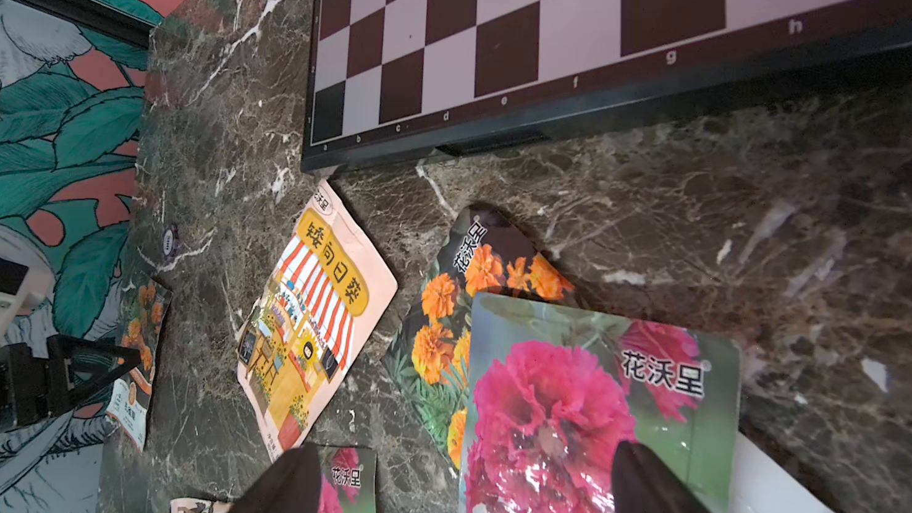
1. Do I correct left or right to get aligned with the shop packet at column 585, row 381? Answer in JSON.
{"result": "right"}
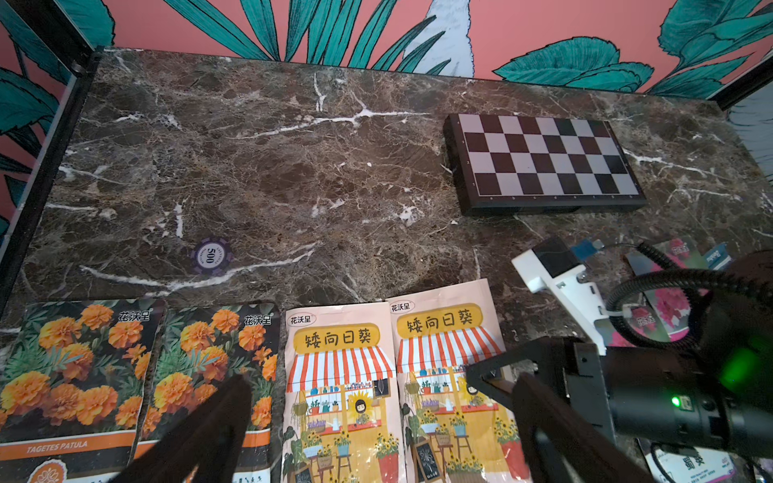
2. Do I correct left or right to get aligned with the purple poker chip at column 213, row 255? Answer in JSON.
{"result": "left"}
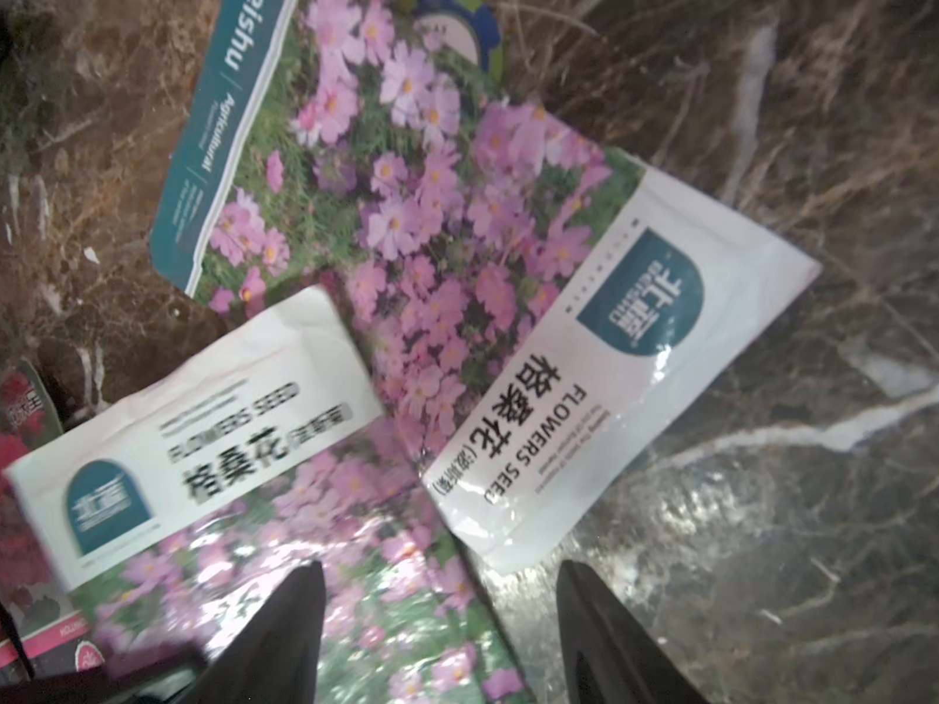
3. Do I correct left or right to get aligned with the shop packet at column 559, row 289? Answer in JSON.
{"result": "right"}
